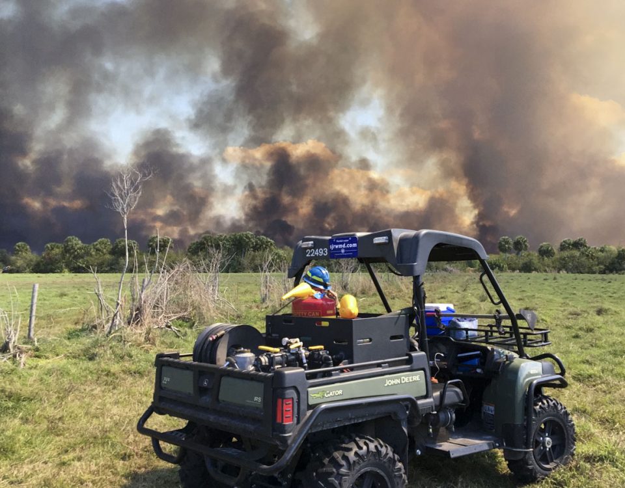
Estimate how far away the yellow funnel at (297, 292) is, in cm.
487.9
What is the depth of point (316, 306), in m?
4.863
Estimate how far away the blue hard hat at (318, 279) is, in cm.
503.9
